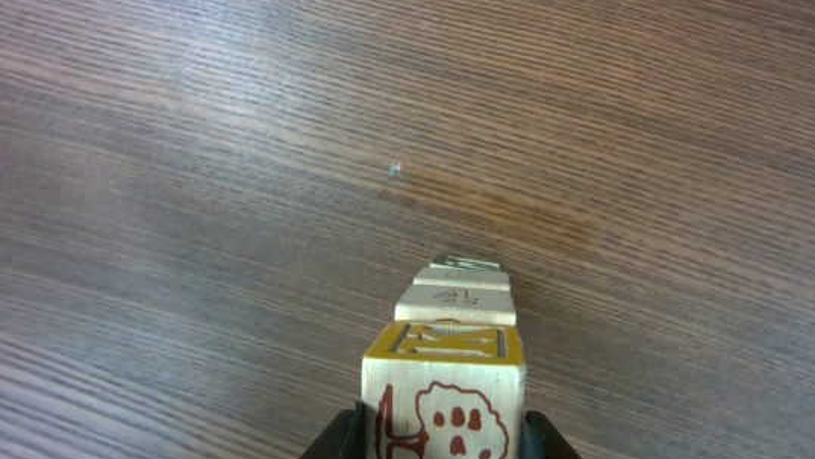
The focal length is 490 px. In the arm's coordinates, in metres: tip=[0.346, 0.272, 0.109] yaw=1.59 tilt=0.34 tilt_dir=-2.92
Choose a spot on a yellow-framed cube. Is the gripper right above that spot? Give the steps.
Yellow-framed cube: at (441, 415)
Spot straight below the gripper: (442, 434)
Gap right in the image ≈ 0.000 m
Gap up in the image ≈ 0.005 m
Image right, in the arm's axes = (cos(yaw), sin(yaw)) = (cos(1.59), sin(1.59)) = (-0.019, 1.000)
Image up, in the arm's axes = (-sin(yaw), cos(yaw)) = (-1.000, -0.019)
Move = gap right · image right + gap up · image up = 0.000 · (-0.019, 1.000) + 0.005 · (-1.000, -0.019) = (-0.005, 0.000) m
New position = tip + move = (0.346, 0.272) + (-0.005, 0.000) = (0.341, 0.272) m
Length of the move = √((-0.005)² + 0.000²) = 0.005 m
Lined up (within 0.02 m)? 0.005 < 0.02, so yes
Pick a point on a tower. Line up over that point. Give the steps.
Tower: at (452, 300)
Spot straight below the gripper: (442, 434)
Gap right in the image ≈ -0.001 m
Gap up in the image ≈ 0.018 m
Image right, in the arm's axes = (cos(yaw), sin(yaw)) = (cos(1.59), sin(1.59)) = (-0.019, 1.000)
Image up, in the arm's axes = (-sin(yaw), cos(yaw)) = (-1.000, -0.019)
Move = gap right · image right + gap up · image up = -0.001 · (-0.019, 1.000) + 0.018 · (-1.000, -0.019) = (-0.018, -0.001) m
New position = tip + move = (0.346, 0.272) + (-0.018, -0.001) = (0.328, 0.271) m
Length of the move = √((-0.018)² + (-0.001)²) = 0.018 m
Lined up already (within 0.02 m)? 0.018 < 0.02, so yes
